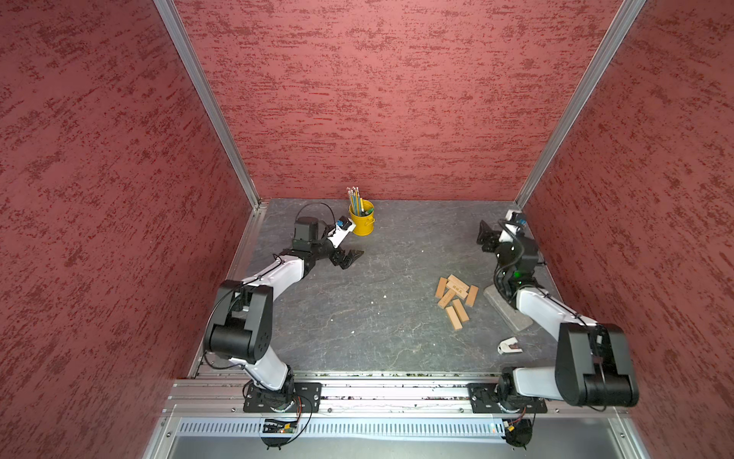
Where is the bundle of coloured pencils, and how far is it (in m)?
(358, 205), 1.053 m
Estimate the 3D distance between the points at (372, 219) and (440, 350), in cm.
51.0
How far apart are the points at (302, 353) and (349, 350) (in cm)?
14.3
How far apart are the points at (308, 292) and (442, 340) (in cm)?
47.1
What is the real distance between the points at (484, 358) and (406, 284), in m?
0.326
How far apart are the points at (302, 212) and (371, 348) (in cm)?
63.9
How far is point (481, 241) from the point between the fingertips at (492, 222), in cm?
9.5
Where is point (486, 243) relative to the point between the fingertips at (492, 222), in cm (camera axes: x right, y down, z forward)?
-4.9, 6.2, -7.5
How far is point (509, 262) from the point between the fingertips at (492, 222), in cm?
20.3
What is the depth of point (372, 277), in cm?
99.8
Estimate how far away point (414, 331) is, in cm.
87.6
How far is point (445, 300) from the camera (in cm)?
93.0
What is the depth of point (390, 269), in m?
1.020
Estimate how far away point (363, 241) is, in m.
1.104
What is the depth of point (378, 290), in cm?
97.0
